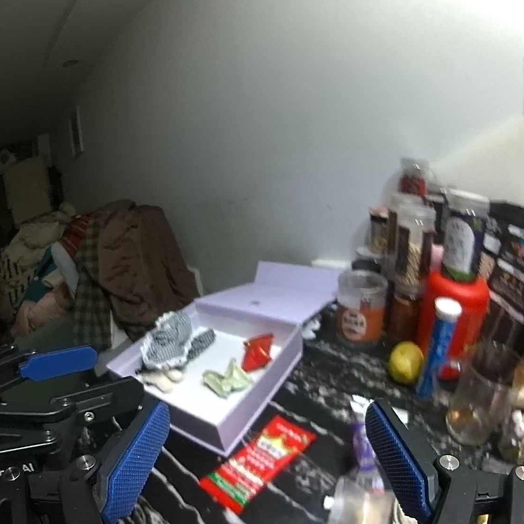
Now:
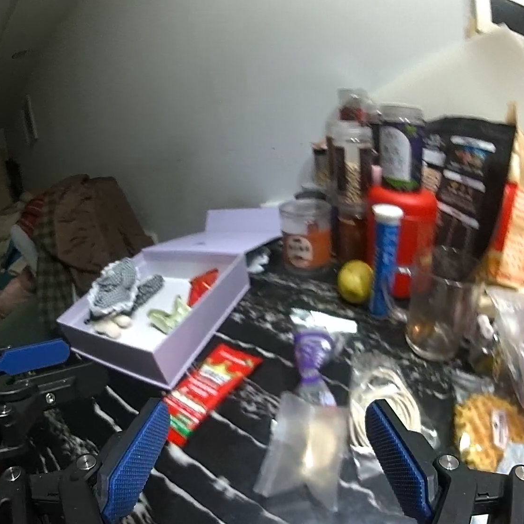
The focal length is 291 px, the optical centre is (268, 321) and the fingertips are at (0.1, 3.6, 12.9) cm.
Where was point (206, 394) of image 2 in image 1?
[263, 467]
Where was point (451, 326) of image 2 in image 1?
[487, 411]
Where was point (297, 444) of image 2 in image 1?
[350, 523]
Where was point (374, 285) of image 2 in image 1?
[424, 370]
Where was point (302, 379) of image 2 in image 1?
[359, 467]
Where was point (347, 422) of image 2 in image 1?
[392, 503]
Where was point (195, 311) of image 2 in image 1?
[252, 381]
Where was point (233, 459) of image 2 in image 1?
out of view
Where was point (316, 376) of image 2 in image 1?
[371, 465]
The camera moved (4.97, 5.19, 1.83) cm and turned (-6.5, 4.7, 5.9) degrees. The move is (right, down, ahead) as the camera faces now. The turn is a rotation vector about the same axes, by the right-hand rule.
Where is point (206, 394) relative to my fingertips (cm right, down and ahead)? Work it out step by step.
Match in image 1: (263, 467)
Lens distortion: too large to triangulate
Estimated depth ≈ 29.1 cm
Right of the camera ≈ -6.5 cm
Down from the camera ≈ 7.6 cm
Offset = (right, down, depth) - fingertips = (-6.5, 7.6, 29.1) - (0.1, 3.6, 12.9) = (-6.6, 4.0, 16.2) cm
Between the fingers? no
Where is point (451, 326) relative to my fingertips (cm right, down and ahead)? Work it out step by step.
Match in image 1: (487, 411)
Lens distortion: too large to triangulate
Estimated depth ≈ 26.1 cm
Right of the camera ≈ 19.2 cm
Down from the camera ≈ 0.5 cm
Offset = (right, down, depth) - fingertips = (19.2, 0.5, 26.1) - (0.1, 3.6, 12.9) = (19.1, -3.1, 13.2) cm
Between the fingers? no
